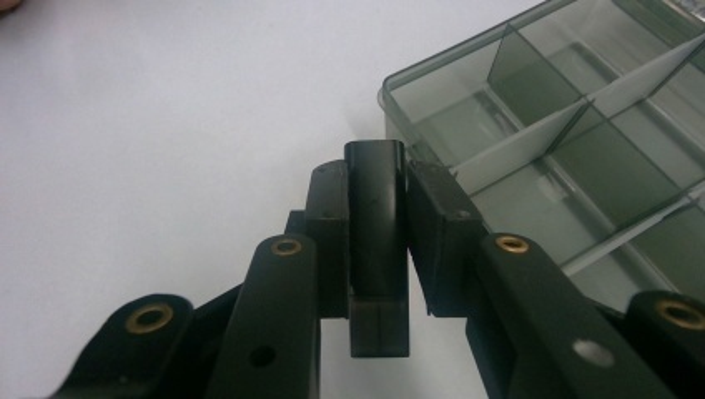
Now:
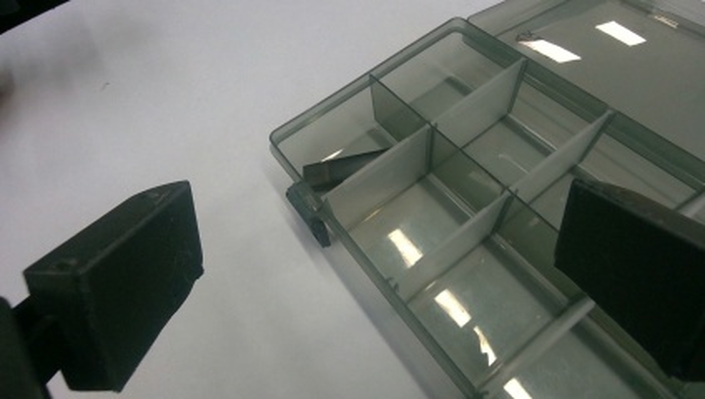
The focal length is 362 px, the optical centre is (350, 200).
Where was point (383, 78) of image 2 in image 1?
[521, 30]
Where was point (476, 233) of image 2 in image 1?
[621, 237]
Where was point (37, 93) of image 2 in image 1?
out of view
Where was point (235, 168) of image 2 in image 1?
[313, 114]
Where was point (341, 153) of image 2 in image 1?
[443, 115]
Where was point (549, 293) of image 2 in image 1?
hidden
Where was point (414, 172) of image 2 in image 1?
[536, 151]
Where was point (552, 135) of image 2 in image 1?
[699, 131]
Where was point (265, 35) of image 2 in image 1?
out of view
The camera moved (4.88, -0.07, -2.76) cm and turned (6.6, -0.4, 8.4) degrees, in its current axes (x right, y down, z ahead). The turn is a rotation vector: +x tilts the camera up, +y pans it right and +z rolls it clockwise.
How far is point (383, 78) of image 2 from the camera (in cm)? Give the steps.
Match in image 1: (521, 30)
Lens distortion: small
With the camera's turn undone = (521, 30) rotated by (-6.6, 0.4, -8.4) degrees = (493, 56)
Disparity in x = 493 - 383 = 110 px
Pixels from centre = 493 - 350 = 143 px
Depth = (focal length · move right - pixels from centre · move ahead) / disparity = (362 · 4.88 - 143 · (-2.76)) / 110 = (1766.56 - (-394.68)) / 110 = 2161.24 / 110 = 19.6 cm
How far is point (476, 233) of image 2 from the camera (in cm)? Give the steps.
Match in image 1: (621, 237)
Lens distortion: small
With the camera's turn undone = (621, 237) rotated by (-6.6, 0.4, -8.4) degrees = (634, 239)
Disparity in x = 634 - 476 = 158 px
Pixels from centre = 634 - 350 = 284 px
Depth = (focal length · move right - pixels from centre · move ahead) / disparity = (362 · 4.88 - 284 · (-2.76)) / 158 = (1766.56 - (-783.84)) / 158 = 2550.4 / 158 = 16.1 cm
